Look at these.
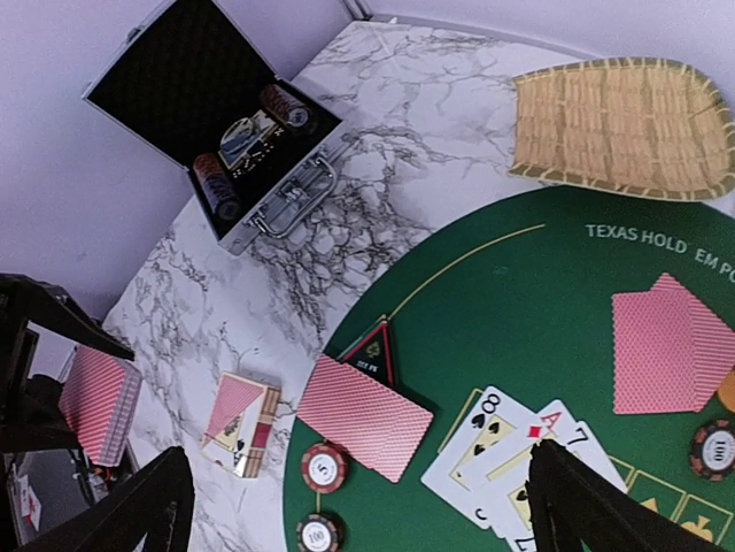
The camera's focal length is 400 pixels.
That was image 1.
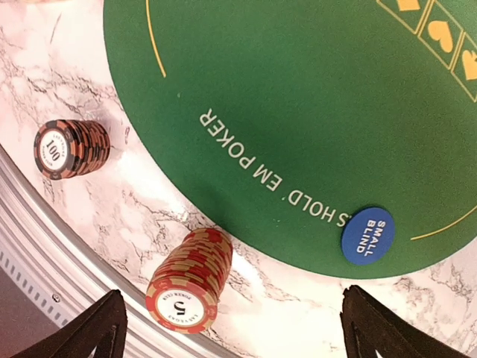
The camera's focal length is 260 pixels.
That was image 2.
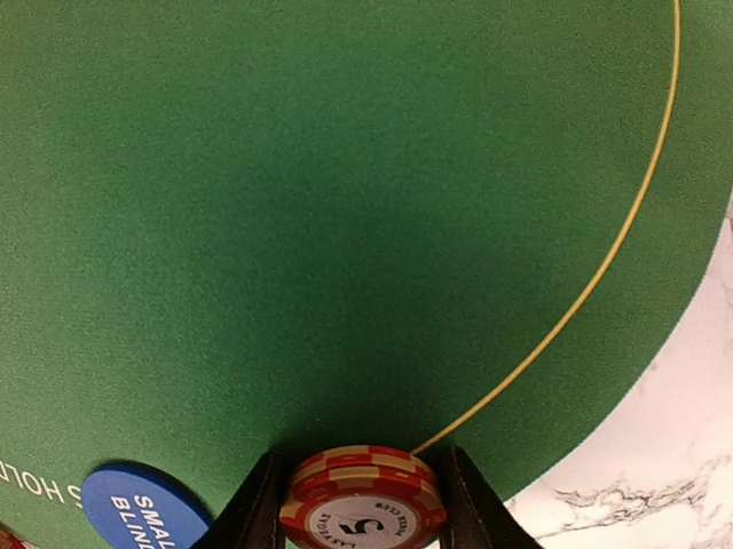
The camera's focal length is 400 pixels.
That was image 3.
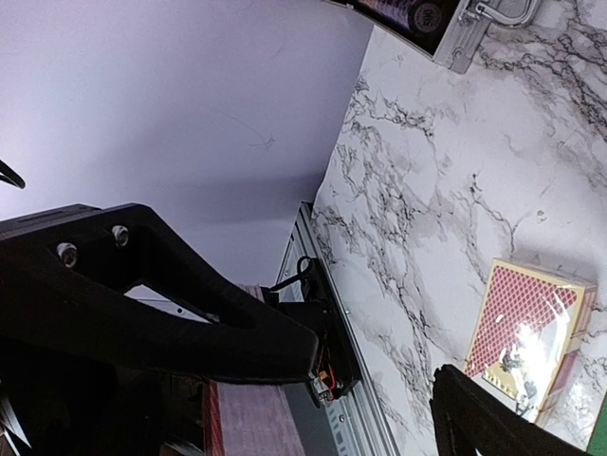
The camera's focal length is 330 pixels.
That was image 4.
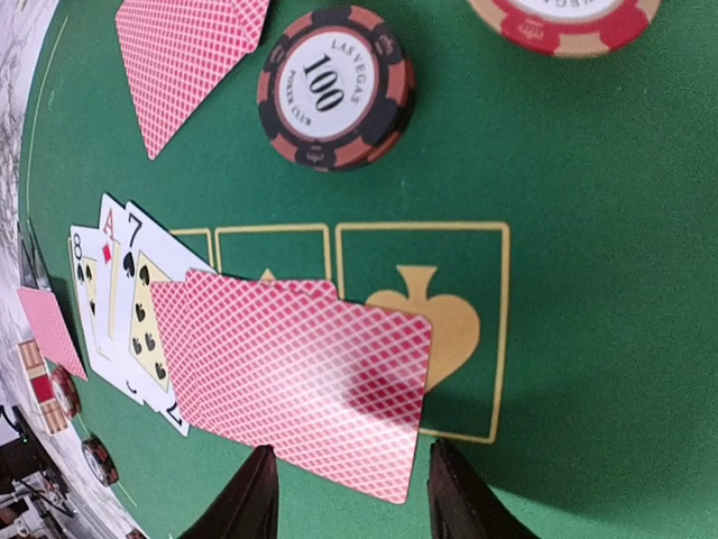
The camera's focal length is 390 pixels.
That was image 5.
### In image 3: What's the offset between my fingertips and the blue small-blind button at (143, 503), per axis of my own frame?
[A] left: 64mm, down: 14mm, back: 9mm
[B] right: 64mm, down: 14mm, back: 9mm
A

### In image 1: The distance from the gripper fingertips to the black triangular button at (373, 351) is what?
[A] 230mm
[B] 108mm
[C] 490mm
A

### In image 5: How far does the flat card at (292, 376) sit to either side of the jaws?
Left: 19mm.

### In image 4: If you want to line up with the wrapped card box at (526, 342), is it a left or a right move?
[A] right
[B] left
A

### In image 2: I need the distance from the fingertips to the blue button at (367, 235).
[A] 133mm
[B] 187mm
A

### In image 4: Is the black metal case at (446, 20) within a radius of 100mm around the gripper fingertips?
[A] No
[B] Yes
A

